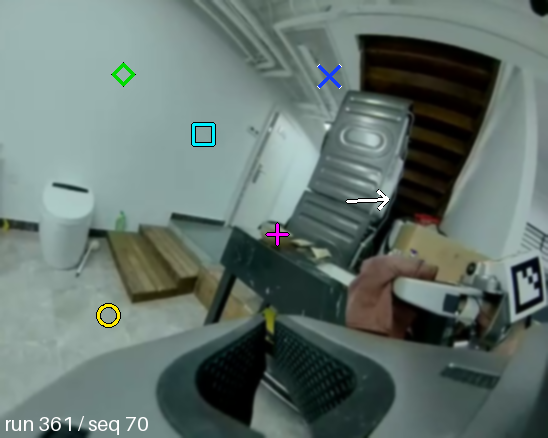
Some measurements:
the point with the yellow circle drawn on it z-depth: 85.1 centimeters
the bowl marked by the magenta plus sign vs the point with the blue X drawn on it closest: the bowl marked by the magenta plus sign
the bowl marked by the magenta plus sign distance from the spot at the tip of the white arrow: 93.9 centimeters
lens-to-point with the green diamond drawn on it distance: 115.2 centimeters
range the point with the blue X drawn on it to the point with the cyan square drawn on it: 189.5 centimeters
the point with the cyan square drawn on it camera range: 209.2 centimeters
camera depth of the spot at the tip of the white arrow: 115.3 centimeters
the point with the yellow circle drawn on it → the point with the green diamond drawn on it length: 193.8 centimeters
